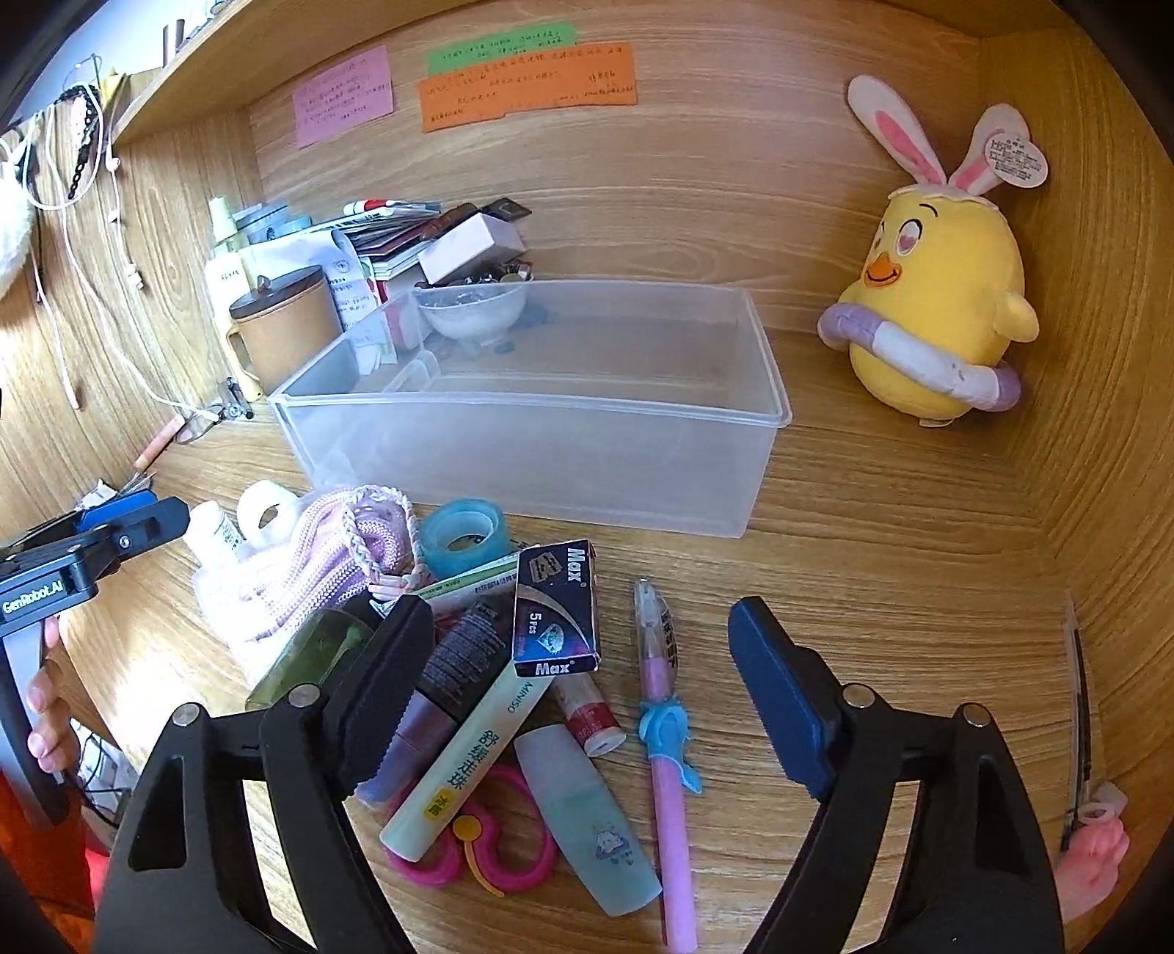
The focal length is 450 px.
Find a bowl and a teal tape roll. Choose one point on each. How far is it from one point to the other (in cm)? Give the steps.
Bowl: pixel (469, 309), depth ≈ 32.4 cm
Teal tape roll: pixel (465, 531), depth ≈ 19.8 cm
Difference across the image ≈ 16.1 cm
Depth difference = 32.4 − 19.8 = 12.6 cm
Total distance = √(difference across the image² + depth difference²) = √(16.1² + 12.6²) = 20.4 cm
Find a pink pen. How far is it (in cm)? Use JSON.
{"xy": [664, 726], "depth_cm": 13.9}
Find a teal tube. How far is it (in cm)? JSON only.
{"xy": [587, 815], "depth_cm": 11.4}
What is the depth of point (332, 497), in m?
0.22
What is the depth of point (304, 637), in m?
0.14
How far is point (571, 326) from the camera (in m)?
0.31
